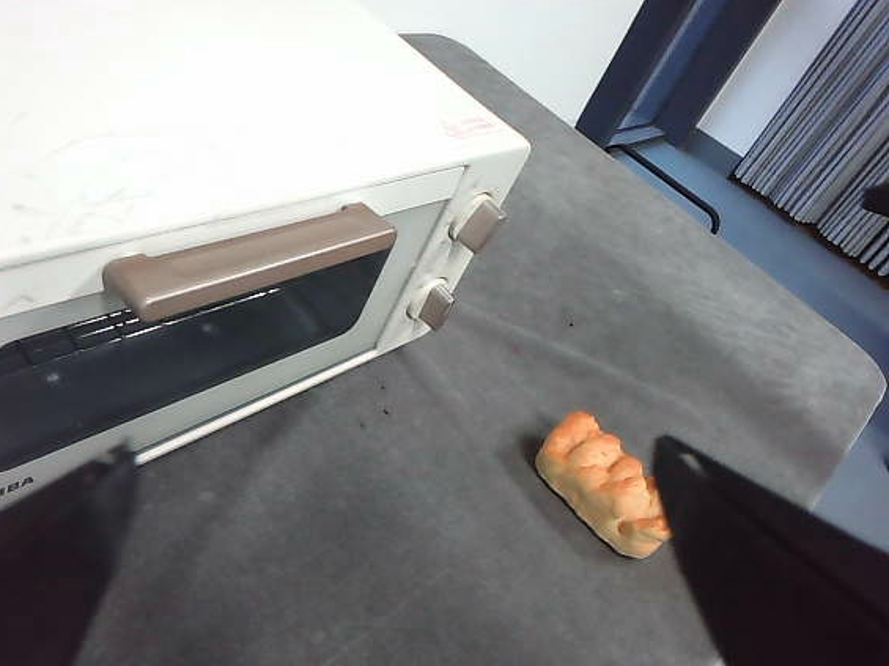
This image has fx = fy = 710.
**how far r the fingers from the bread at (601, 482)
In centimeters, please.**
40.8

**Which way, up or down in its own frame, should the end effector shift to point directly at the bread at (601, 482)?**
down

